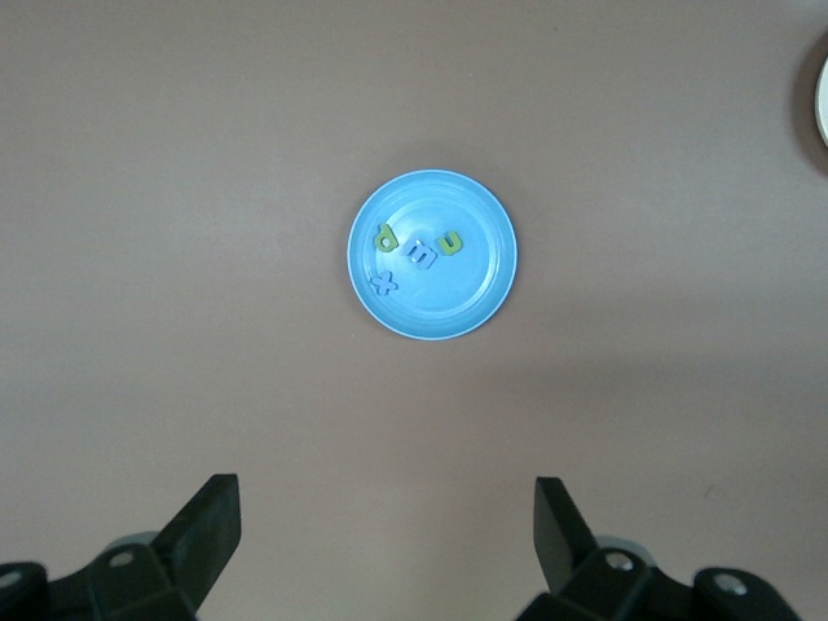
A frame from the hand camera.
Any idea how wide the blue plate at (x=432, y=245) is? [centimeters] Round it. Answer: 20 cm
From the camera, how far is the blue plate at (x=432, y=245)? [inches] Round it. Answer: 24 in
